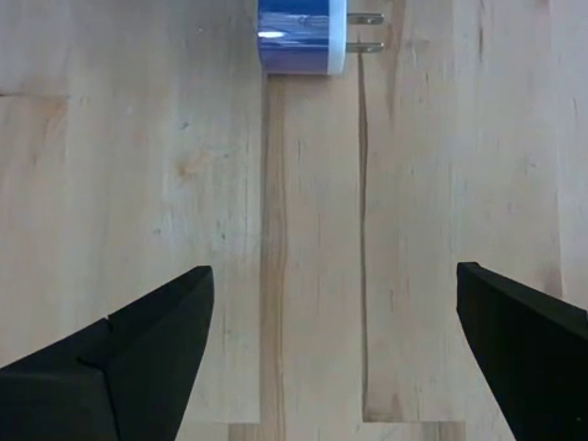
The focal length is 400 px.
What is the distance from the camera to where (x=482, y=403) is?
0.168m

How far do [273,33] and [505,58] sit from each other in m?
0.107

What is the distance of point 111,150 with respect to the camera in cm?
18.1

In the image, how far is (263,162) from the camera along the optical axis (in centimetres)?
17.8

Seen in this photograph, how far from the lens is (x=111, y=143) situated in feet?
0.593

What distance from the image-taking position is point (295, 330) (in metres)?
0.173

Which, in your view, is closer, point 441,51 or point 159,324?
point 159,324

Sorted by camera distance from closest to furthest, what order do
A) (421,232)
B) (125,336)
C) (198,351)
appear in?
1. (125,336)
2. (198,351)
3. (421,232)

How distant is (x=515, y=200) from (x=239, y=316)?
0.131 meters

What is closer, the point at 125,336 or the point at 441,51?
the point at 125,336

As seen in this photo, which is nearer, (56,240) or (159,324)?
(159,324)

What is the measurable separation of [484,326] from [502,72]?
0.446 ft

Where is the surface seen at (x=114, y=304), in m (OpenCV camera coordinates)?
(-0.078, 0.036, 0.176)

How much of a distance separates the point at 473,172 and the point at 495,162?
1.1 cm

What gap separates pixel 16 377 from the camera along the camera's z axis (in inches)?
1.72

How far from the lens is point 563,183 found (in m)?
0.173

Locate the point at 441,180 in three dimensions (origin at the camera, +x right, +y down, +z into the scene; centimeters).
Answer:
(6.5, -1.7, 17.5)

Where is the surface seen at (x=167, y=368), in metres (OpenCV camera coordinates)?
(-0.025, 0.029, 0.079)

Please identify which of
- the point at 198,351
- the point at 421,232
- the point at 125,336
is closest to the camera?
the point at 125,336

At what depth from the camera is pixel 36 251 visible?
0.586ft

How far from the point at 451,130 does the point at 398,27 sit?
0.053 m

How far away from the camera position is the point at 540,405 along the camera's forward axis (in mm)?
74
